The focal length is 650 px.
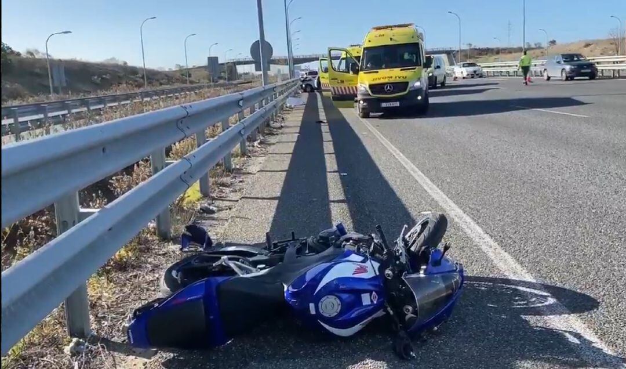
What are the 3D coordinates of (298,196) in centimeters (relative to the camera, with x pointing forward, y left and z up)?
(691, 15, -13)

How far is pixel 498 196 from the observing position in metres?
6.60

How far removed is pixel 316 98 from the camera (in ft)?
122

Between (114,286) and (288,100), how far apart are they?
23.5 meters

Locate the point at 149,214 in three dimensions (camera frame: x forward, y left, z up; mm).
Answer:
(3945, 988, -184)

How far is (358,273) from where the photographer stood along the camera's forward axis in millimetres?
3178

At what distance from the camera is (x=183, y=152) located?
8.79 meters

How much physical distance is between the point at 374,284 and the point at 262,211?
126 inches

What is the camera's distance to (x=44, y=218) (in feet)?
20.1

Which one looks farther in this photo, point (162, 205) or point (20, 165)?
point (162, 205)

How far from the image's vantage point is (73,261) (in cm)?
273

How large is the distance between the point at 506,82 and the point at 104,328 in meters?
40.7

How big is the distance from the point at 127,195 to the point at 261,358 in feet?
3.89

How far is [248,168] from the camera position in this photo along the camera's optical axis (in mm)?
9250

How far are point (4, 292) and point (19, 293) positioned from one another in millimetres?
81

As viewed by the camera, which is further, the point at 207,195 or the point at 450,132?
the point at 450,132

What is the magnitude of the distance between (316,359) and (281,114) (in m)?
19.8

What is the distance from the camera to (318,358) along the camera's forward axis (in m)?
3.10

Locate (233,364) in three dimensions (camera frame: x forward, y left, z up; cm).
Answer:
(307, 37, -84)

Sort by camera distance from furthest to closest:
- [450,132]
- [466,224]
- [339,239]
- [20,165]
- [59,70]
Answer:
[59,70] > [450,132] > [466,224] > [339,239] > [20,165]

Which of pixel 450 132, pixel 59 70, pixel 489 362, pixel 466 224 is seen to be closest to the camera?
pixel 489 362

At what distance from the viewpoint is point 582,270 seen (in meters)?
4.18

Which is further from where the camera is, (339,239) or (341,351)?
(339,239)
